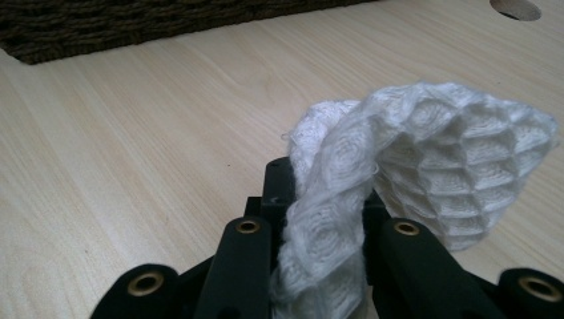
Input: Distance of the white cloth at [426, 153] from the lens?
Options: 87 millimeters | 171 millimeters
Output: 87 millimeters
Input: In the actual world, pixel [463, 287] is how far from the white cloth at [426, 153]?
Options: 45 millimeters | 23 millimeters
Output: 45 millimeters
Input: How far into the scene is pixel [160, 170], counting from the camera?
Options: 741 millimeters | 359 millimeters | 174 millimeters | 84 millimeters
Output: 174 millimeters
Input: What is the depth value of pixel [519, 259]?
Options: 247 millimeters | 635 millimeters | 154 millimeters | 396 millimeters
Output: 154 millimeters
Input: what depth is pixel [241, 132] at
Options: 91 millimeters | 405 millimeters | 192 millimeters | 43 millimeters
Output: 192 millimeters
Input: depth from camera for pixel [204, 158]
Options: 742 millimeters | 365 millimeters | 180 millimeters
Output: 180 millimeters
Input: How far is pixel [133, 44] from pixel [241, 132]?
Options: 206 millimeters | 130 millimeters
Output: 130 millimeters
